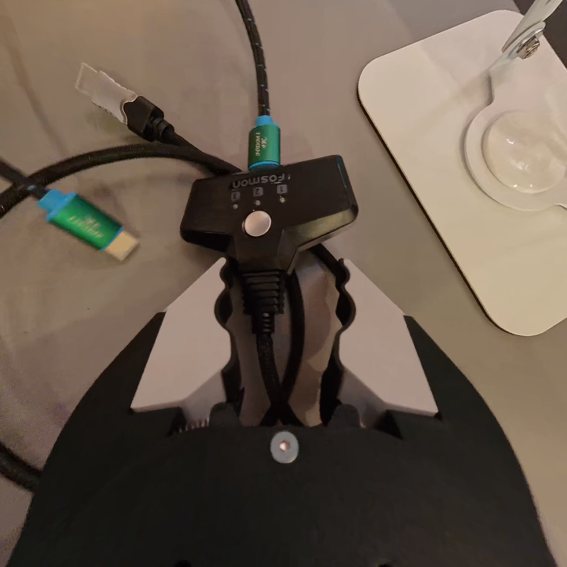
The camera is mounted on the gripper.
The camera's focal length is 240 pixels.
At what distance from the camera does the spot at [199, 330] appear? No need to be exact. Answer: ~8 cm
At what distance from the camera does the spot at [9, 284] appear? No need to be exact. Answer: ~14 cm
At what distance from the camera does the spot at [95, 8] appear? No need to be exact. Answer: ~17 cm
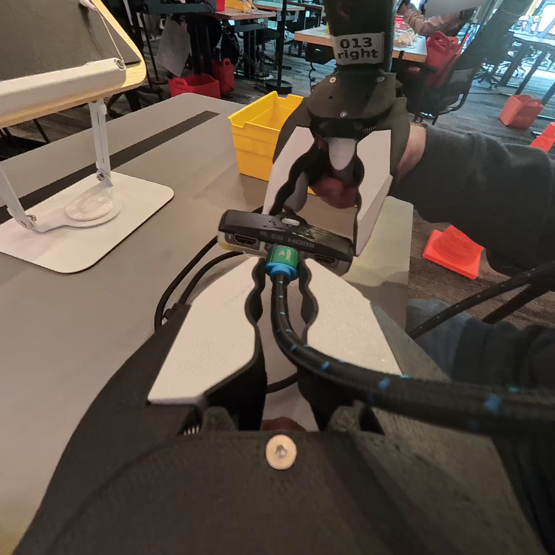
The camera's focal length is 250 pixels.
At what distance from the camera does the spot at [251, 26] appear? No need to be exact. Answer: ~289 cm
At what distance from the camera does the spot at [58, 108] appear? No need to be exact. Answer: ~28 cm
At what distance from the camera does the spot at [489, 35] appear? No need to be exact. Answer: ~169 cm
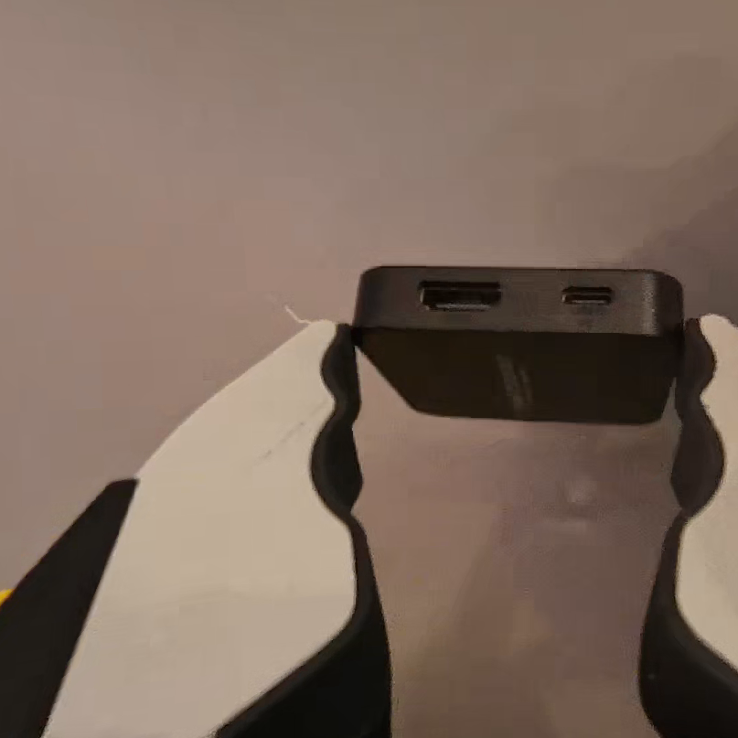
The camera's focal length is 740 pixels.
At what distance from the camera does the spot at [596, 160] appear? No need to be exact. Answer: ~20 cm
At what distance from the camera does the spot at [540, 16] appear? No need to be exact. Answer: ~20 cm
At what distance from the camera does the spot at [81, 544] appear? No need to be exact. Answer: ~9 cm
